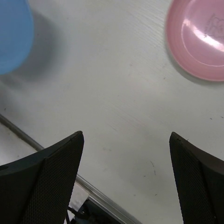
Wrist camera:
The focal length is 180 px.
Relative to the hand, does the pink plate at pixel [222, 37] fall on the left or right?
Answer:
right
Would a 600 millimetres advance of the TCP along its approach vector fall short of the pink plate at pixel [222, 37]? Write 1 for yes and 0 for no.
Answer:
0
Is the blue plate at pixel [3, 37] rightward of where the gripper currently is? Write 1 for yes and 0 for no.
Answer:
0
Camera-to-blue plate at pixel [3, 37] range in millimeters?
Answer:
339
